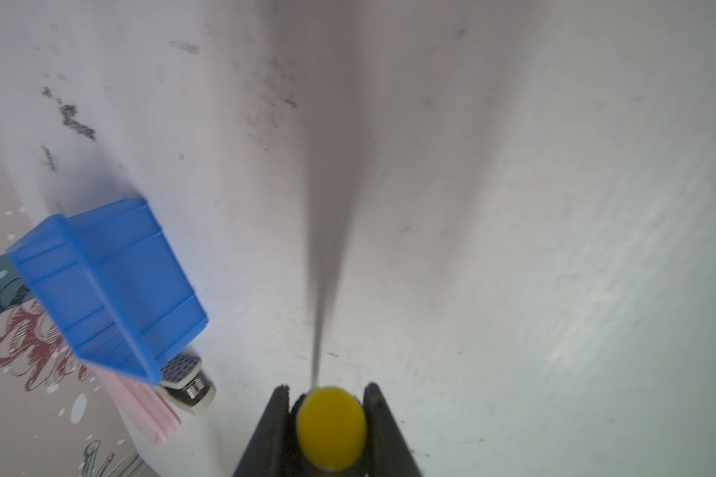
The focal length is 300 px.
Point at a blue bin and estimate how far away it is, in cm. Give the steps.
Pixel: (95, 263)
Edges: (69, 218), (167, 361)
Size in pixels = √((167 − 69)² + (361 − 218)²) = 173 px
True size ≈ 11.8 cm
Distance = focal length × true size / size in pixels = 300 × 11.8 / 173 = 20.5 cm
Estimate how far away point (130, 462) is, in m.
0.773
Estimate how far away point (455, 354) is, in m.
0.151
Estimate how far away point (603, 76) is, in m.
0.086
